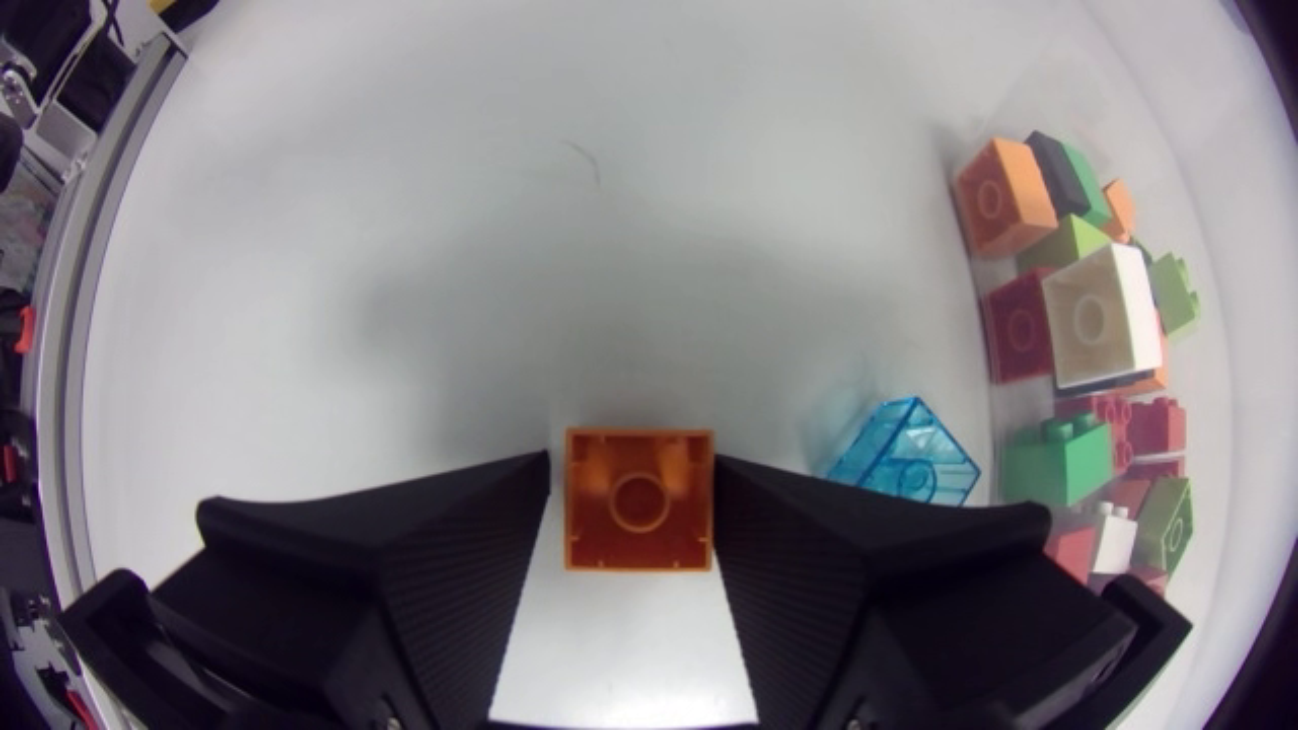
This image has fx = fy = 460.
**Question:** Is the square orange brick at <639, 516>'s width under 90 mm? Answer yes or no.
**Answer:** Yes

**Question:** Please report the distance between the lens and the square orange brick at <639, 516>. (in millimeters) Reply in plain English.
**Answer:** 110 mm or so.

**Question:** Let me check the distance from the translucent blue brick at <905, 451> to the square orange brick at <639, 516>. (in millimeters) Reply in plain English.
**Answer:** Estimated: 69 mm.

